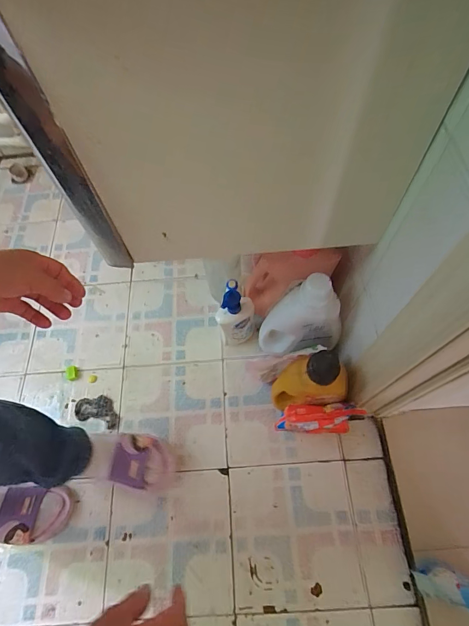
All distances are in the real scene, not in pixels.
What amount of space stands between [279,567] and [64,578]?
41.3cm

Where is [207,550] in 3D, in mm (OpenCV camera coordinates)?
(-53, 462, 682)

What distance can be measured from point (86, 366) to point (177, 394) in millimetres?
240

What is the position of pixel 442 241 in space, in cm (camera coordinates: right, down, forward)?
(27.5, -9.4, 46.4)

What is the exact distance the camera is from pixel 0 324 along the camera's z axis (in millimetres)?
920

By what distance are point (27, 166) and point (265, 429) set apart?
109.8cm

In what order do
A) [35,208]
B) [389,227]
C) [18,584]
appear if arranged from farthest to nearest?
[35,208]
[18,584]
[389,227]

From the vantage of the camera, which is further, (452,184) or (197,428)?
(197,428)

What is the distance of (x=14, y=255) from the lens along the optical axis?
35.7cm

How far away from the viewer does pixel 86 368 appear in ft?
2.812

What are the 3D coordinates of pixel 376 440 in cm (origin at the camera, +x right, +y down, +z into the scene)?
(30.3, 27.2, 74.8)

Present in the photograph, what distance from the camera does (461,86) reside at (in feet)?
1.125

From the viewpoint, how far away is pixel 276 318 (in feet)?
2.285

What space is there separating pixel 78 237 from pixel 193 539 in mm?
851

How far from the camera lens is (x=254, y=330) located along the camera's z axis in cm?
83.4

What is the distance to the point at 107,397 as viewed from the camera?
817mm

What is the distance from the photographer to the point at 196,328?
2.885 feet

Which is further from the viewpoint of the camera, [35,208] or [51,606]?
[35,208]

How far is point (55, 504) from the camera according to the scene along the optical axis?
69.5cm

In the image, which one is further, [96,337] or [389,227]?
[96,337]

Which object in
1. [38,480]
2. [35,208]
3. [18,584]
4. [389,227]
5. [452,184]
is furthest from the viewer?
[35,208]

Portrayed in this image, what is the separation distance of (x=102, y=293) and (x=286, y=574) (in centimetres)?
76.1

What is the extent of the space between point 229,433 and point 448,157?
64.0cm
